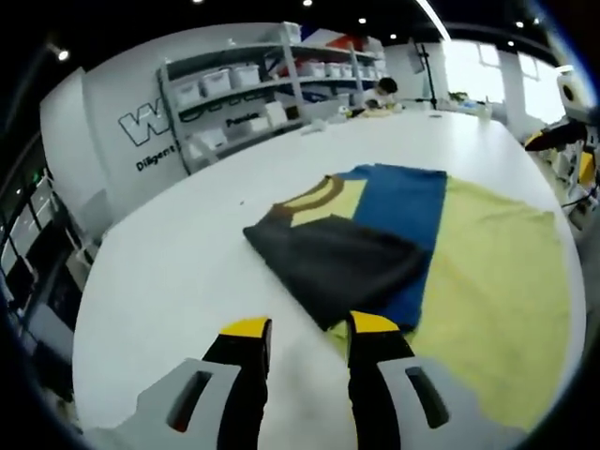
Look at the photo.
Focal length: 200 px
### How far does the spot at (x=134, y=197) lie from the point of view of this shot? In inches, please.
About 66.5 in

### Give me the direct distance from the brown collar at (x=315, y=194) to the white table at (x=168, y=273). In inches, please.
About 10.3 in

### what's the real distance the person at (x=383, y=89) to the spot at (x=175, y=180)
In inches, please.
About 106.6 in

